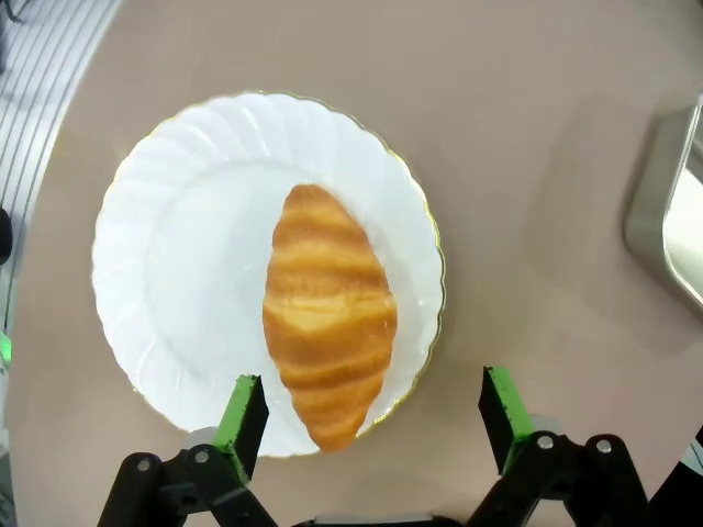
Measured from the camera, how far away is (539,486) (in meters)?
0.075

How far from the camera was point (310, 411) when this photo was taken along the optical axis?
0.202 meters

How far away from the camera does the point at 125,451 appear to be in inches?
10.33

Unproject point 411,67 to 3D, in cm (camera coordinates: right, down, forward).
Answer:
(3.5, -12.0, 21.0)

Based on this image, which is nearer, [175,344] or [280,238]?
[280,238]

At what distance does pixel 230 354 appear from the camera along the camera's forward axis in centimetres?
23.6

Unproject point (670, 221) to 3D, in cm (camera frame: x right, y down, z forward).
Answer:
(22.0, -3.5, 20.9)

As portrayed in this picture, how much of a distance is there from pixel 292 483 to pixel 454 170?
0.777ft

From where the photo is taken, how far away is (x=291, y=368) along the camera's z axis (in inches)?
7.53

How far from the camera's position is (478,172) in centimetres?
21.7

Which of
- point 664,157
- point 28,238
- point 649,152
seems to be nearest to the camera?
point 664,157

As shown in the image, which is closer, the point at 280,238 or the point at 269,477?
the point at 280,238

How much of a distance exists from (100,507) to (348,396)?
0.302 m

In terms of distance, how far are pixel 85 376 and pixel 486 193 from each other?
0.317 metres

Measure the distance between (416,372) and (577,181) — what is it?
15.3 cm

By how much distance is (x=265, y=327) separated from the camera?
19.7cm

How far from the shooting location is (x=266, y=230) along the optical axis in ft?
0.736

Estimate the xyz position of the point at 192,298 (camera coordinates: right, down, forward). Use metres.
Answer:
(-0.099, 0.016, 0.233)

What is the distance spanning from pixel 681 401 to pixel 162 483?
1.167 feet

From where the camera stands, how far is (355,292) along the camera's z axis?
7.53 inches

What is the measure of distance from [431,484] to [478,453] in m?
0.041

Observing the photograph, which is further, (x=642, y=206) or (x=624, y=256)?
(x=624, y=256)

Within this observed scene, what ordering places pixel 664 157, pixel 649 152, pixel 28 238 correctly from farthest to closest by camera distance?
pixel 28 238 > pixel 649 152 > pixel 664 157
